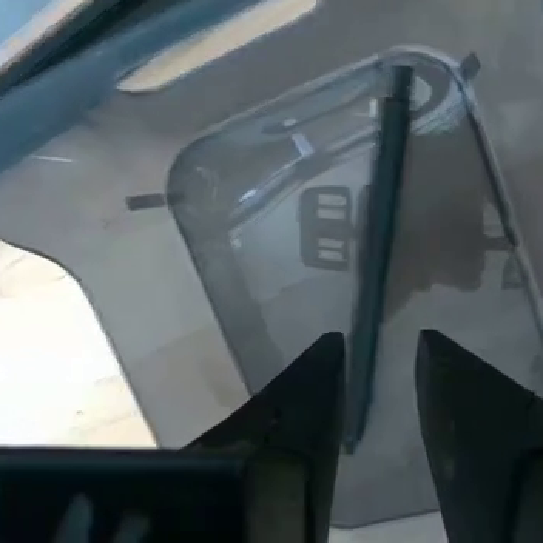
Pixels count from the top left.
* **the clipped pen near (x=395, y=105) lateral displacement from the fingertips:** Right 1.2 cm.
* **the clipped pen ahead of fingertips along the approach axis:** 8.9 cm.
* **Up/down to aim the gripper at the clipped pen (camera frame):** Up.
